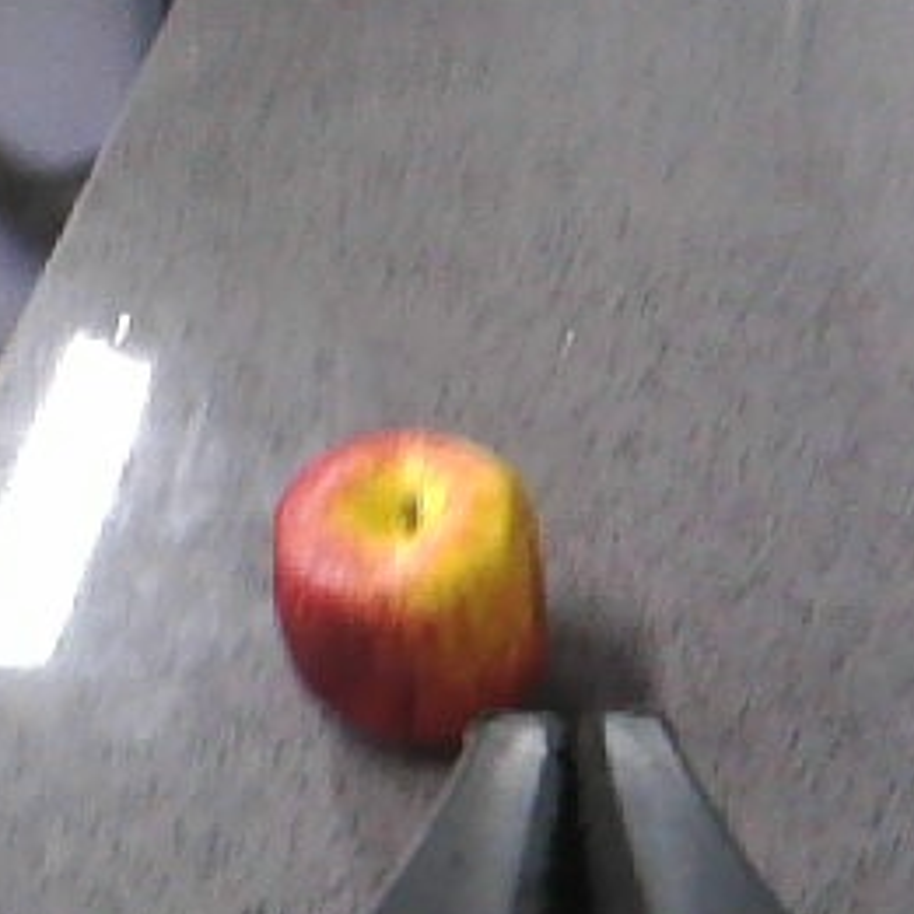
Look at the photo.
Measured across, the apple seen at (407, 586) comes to 7 centimetres.
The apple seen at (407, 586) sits 41 centimetres from the camera.
